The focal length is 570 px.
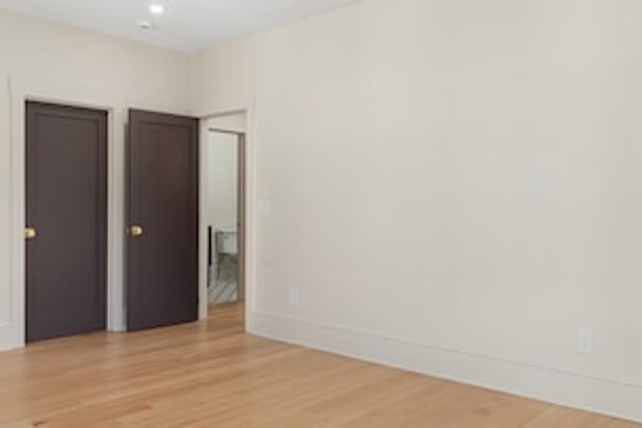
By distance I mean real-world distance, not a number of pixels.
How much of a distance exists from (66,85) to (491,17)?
377 centimetres

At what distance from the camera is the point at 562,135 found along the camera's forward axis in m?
3.47

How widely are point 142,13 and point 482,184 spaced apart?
3.21 m

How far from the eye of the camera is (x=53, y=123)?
531 centimetres

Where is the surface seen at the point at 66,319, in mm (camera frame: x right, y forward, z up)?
(-2381, 5370, -989)

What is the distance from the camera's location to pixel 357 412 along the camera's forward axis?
3350mm

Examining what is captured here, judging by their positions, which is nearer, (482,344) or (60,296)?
(482,344)

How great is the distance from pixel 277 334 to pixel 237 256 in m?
2.85

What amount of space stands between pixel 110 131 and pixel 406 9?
3.14 metres

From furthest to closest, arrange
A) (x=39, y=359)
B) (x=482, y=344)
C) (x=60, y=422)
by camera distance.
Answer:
1. (x=39, y=359)
2. (x=482, y=344)
3. (x=60, y=422)

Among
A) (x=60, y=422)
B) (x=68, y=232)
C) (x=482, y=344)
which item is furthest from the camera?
(x=68, y=232)

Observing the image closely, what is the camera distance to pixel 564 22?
3.45m

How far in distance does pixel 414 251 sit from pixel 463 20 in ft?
5.51

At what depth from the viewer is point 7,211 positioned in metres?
4.92

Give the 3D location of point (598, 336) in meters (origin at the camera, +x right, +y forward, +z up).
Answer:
(1.62, 3.31, -0.71)

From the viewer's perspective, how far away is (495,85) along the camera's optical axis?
3.77 metres

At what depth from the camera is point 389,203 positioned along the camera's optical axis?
4.41m

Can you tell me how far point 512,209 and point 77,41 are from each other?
4182mm

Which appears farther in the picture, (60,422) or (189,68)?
(189,68)

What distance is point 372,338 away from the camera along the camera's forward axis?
14.7 feet

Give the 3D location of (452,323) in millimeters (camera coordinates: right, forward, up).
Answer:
(928, 3988, -769)

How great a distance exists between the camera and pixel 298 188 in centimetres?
514

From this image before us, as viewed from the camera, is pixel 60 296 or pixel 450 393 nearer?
pixel 450 393
